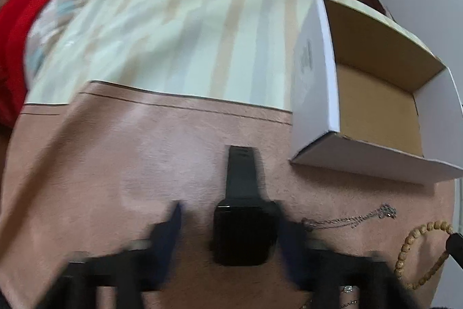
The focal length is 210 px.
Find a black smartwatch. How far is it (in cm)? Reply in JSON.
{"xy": [244, 219], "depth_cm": 9.7}
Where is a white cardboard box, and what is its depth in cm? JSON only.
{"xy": [377, 105], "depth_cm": 17.0}
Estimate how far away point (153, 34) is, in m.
0.167
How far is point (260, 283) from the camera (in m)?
0.129
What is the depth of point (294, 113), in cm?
15.5
